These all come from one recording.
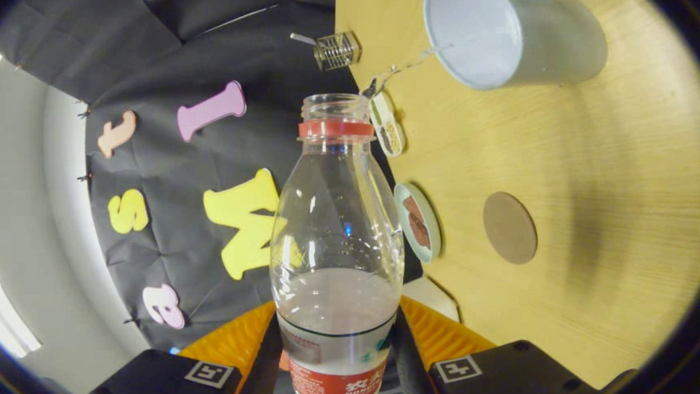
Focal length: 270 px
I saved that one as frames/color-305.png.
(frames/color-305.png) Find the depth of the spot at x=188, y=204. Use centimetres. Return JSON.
{"result_cm": 85.0}
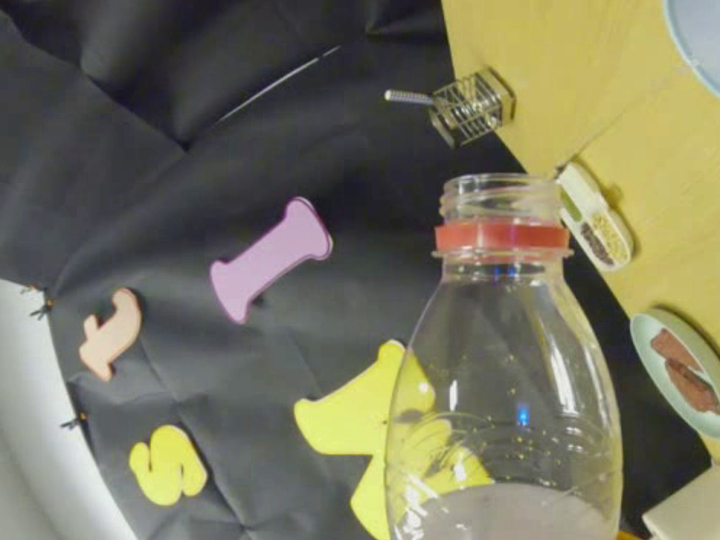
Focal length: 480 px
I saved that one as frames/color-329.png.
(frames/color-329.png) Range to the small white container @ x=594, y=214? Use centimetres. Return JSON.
{"result_cm": 58.5}
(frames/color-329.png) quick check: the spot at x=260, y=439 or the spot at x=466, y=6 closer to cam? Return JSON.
{"result": "spot at x=466, y=6"}
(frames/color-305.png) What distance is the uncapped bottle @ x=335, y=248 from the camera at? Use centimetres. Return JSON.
{"result_cm": 9.8}
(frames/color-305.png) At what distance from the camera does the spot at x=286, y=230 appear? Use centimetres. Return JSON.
{"result_cm": 10.3}
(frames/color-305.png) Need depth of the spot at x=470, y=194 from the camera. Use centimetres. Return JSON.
{"result_cm": 42.1}
